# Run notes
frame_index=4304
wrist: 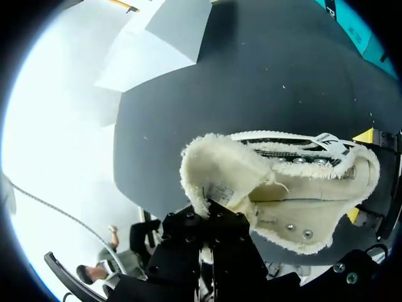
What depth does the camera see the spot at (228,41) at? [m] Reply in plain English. Estimated at 0.193 m.
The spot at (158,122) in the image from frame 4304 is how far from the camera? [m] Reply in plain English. 0.291 m from the camera.
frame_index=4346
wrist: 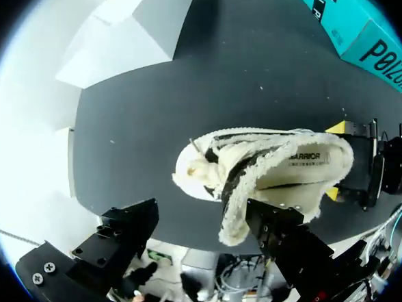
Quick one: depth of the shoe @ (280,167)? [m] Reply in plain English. Depth: 0.173 m.
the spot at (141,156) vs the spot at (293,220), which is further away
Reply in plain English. I think the spot at (141,156).
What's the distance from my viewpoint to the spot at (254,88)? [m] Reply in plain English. It's 0.207 m away.
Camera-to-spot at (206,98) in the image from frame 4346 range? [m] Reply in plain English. Close to 0.228 m.
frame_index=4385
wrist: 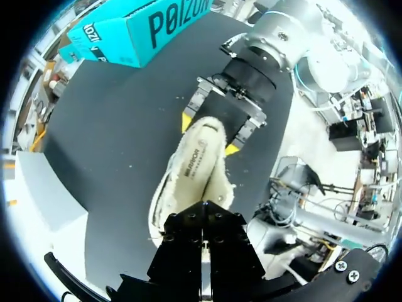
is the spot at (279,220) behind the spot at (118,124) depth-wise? Yes
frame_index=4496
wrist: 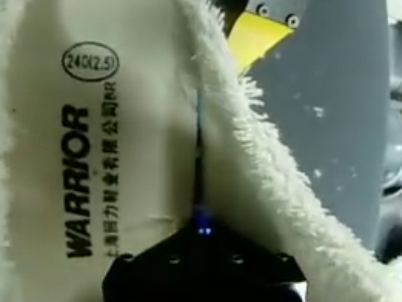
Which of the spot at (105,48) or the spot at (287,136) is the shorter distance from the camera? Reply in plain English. Going with the spot at (105,48).
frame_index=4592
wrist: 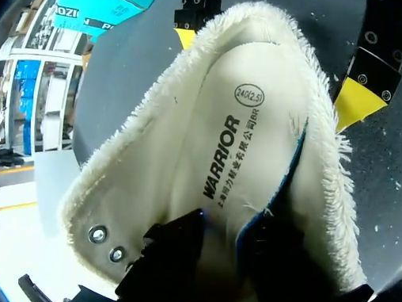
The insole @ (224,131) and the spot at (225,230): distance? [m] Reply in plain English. 0.056 m
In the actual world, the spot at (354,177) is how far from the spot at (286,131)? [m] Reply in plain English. 0.055 m
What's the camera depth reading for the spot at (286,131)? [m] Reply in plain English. 0.071 m from the camera.
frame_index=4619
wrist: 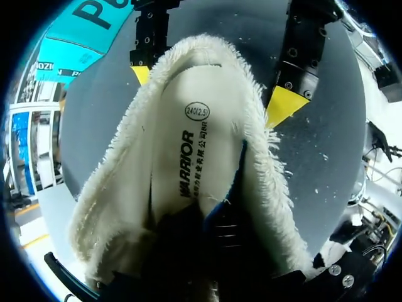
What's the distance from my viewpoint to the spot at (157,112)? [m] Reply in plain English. I'd say 0.081 m.
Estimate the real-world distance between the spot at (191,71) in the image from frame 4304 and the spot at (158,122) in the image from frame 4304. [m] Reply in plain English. About 0.138 m apart.
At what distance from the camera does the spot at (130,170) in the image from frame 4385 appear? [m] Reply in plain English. Close to 0.231 m.
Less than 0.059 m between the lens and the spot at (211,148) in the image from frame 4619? No
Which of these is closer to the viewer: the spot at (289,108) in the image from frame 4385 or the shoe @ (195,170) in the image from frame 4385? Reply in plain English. It's the shoe @ (195,170) in the image from frame 4385.
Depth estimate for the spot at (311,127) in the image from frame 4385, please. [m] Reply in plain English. I'd say 1.311 m.
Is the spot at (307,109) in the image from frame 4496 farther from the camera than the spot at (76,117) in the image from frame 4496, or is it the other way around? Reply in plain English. The spot at (307,109) in the image from frame 4496, it's more distant.
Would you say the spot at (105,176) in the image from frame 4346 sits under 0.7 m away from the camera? Yes
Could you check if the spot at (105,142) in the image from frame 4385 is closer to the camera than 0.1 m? No
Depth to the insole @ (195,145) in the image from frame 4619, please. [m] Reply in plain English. Looks like 0.084 m.
